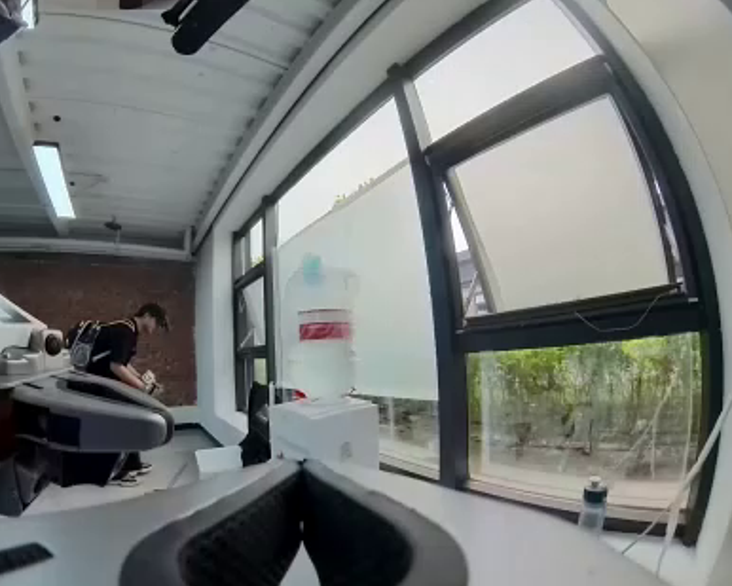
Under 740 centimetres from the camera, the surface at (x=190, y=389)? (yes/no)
yes
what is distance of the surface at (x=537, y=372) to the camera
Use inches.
39.7 inches
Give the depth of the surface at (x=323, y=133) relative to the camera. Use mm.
1979 millimetres
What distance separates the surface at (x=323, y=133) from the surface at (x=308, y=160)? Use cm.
28.0 centimetres
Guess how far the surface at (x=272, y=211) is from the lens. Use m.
2.640 metres
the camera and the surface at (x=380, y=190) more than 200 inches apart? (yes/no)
no
